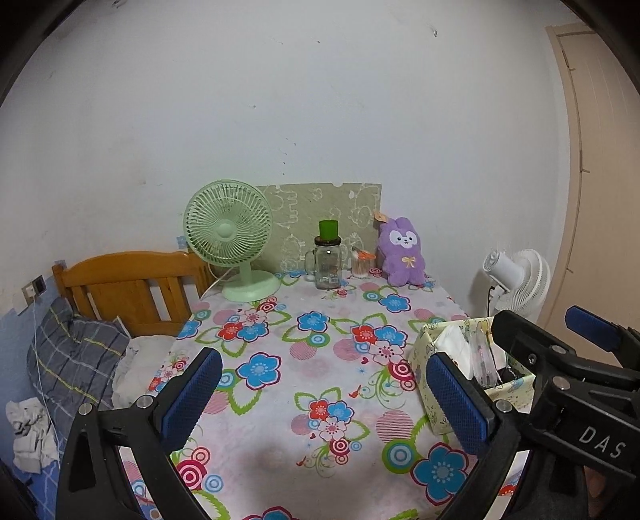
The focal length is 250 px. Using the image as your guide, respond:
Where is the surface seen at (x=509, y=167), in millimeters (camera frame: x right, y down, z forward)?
(746, -449, 695)

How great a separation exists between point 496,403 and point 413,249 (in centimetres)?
67.8

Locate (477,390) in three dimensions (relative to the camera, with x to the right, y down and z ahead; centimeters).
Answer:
(5.9, 4.3, 7.4)

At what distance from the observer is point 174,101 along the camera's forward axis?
0.526 metres

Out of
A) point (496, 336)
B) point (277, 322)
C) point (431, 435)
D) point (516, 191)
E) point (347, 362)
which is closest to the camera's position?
point (496, 336)

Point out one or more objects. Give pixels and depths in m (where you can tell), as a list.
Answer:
- purple plush rabbit [402,252]: 0.690 m
- small cup [362,264]: 0.740 m
- wooden headboard [128,284]: 0.740 m
- green desk fan [230,240]: 0.523 m
- pale yellow fabric box [431,403]
- green cap [329,230]: 0.638 m

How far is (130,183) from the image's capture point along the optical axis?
0.617 m

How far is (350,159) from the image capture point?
0.679 m

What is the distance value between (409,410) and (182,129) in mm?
925

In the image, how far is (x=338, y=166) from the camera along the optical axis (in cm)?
68.7

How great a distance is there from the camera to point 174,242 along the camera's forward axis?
730 millimetres

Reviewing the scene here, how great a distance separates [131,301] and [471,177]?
1385mm

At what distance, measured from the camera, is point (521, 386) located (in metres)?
0.233

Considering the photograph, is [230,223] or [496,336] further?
[230,223]

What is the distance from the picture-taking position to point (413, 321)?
53.9cm

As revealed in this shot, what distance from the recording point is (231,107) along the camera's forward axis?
0.571 meters

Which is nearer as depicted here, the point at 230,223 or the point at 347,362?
the point at 347,362

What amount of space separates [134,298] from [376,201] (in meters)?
0.971
